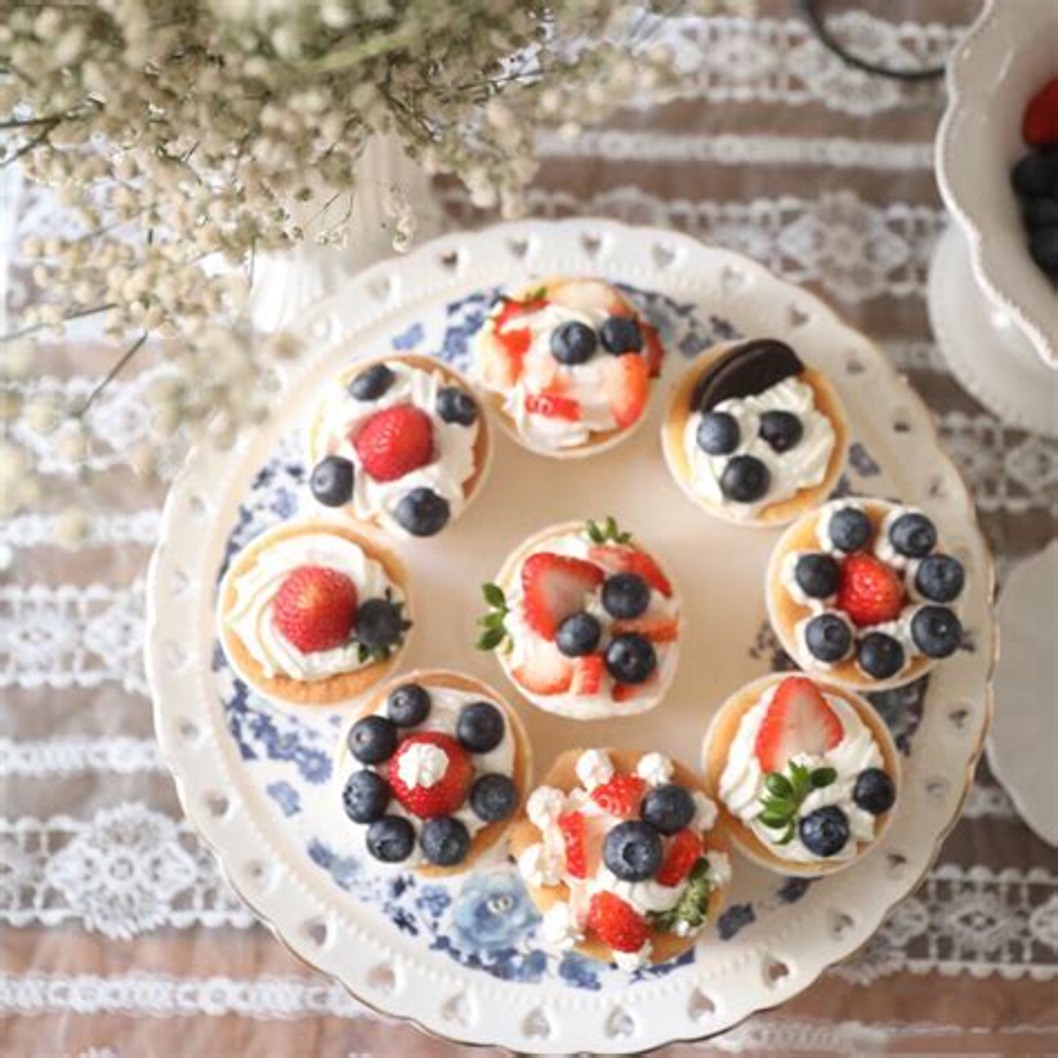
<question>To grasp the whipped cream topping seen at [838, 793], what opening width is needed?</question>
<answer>Approximately 2.0 inches</answer>
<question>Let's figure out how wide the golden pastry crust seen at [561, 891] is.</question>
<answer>Approximately 2.6 inches</answer>
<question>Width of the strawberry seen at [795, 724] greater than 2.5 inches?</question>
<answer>No</answer>
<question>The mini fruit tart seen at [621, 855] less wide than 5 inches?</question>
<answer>Yes</answer>
